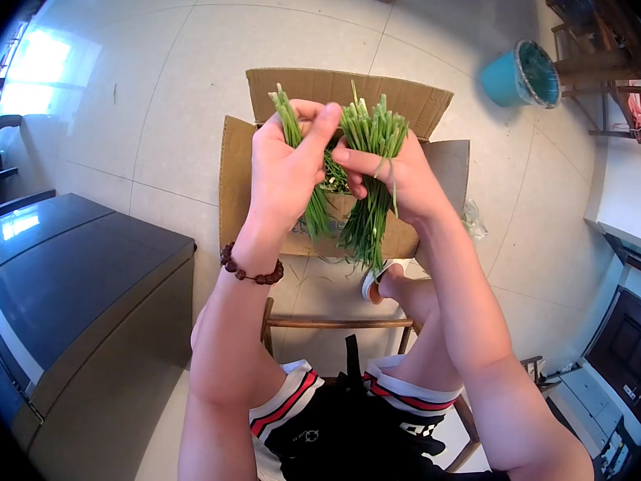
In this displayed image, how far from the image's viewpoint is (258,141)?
8.11 inches

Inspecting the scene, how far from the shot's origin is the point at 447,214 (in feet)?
0.745

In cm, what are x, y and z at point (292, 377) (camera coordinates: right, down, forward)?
(-5.4, 25.5, 40.5)

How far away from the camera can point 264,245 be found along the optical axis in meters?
0.221

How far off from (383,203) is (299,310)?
2.472 feet

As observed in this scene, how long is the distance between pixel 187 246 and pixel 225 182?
0.522 metres

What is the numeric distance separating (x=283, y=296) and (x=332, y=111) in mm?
803

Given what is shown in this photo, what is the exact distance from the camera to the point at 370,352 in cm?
108.9

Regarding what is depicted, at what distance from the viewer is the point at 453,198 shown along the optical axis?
0.410m

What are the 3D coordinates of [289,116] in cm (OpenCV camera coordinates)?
(-2.8, -10.6, 19.1)

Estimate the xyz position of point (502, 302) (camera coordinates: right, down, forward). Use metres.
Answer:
(0.883, 0.313, 0.935)

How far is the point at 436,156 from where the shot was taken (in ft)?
1.448

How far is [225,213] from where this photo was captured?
0.372 metres

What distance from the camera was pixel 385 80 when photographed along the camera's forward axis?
1.106 feet

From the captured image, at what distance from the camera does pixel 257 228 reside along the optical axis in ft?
0.712

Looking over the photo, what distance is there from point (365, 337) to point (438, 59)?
1.238 metres
